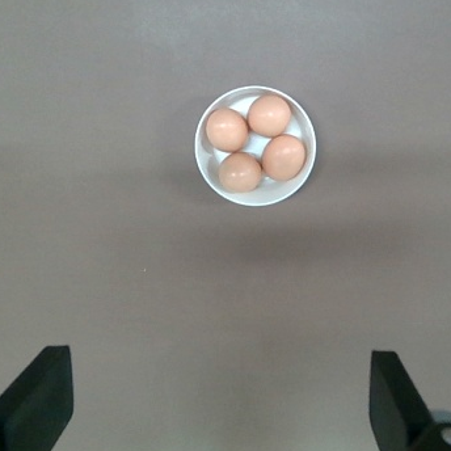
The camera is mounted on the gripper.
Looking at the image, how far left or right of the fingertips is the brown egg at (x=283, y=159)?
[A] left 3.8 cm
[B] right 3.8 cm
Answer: B
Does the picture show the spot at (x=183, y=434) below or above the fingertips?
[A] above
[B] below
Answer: B
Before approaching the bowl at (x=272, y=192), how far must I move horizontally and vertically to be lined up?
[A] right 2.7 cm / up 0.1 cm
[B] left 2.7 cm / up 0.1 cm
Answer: A
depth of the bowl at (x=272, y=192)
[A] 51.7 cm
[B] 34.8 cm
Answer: A
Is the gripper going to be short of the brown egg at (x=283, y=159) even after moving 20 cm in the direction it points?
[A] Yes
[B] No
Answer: A
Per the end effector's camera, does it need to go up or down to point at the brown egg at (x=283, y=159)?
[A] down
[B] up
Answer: B
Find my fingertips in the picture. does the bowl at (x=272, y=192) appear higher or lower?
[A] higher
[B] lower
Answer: A
